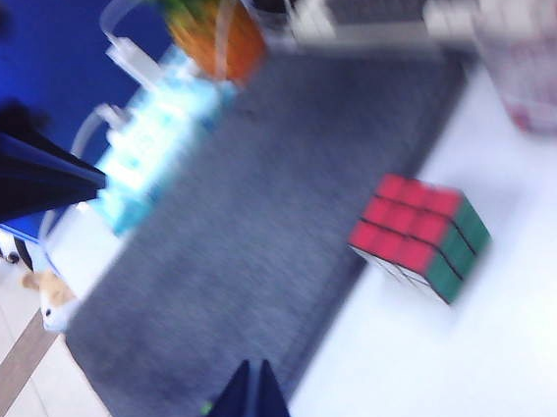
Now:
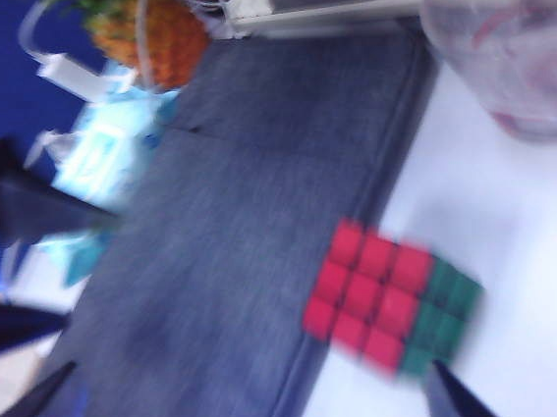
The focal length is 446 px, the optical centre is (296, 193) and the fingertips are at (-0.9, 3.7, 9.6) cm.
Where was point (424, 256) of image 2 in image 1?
[454, 196]
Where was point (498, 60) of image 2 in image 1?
[525, 70]
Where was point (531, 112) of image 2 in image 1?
[544, 111]
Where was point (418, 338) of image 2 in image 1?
[445, 252]
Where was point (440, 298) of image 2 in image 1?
[462, 229]
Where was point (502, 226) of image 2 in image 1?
[511, 196]
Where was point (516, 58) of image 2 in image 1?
[537, 71]
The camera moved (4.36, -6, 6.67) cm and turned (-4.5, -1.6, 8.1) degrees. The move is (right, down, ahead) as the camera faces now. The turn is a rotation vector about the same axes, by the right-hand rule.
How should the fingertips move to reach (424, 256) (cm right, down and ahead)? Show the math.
Same point in image 1: (454, 196)
Lens distortion: small
Without the rotation = (454, 196) rotated by (4.5, 1.6, -8.1) degrees = (465, 137)
Parallax in y = 137 - 256 = -119 px
Pixels from centre = 137 - 193 = -56 px
Depth = (focal length × move down - pixels from centre × move ahead) / parallax = (446 × (-6) - (-56) × 6.67) / (-119) = (-2676 - (-373.52)) / (-119) = -2302.48 / (-119) = 19.3 cm
Right of the camera = (x - centre x) × depth / focal length = (424 - 296) × 19.3 / 446 = 5.5 cm
Down from the camera = (y - centre y) × depth / focal length = (256 - 193) × 19.3 / 446 = 2.7 cm
From the fingertips = (right, down, depth) - fingertips = (5.5, 2.7, 19.3) - (-0.9, 3.7, 9.6) = (6.4, -1.0, 9.7) cm
Between the fingers? no
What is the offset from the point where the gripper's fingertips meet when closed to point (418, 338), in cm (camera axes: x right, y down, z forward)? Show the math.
Same point in image 1: (445, 252)
Lens distortion: small
Without the rotation = (445, 252) rotated by (4.5, 1.6, -8.1) degrees = (463, 195)
Parallax in y = 195 - 338 = -143 px
Pixels from centre = 195 - 193 = 2 px
Depth = (focal length × move down - pixels from centre × move ahead) / parallax = (446 × (-6) - 2 × 6.67) / (-143) = (-2676 - 13.34) / (-143) = -2689.34 / (-143) = 18.8 cm
Right of the camera = (x - centre x) × depth / focal length = (418 - 296) × 18.8 / 446 = 5.1 cm
Down from the camera = (y - centre y) × depth / focal length = (338 - 193) × 18.8 / 446 = 6.1 cm
From the fingertips = (right, down, depth) - fingertips = (5.1, 6.1, 18.8) - (-0.9, 3.7, 9.6) = (6.0, 2.4, 9.2) cm
Between the fingers? no
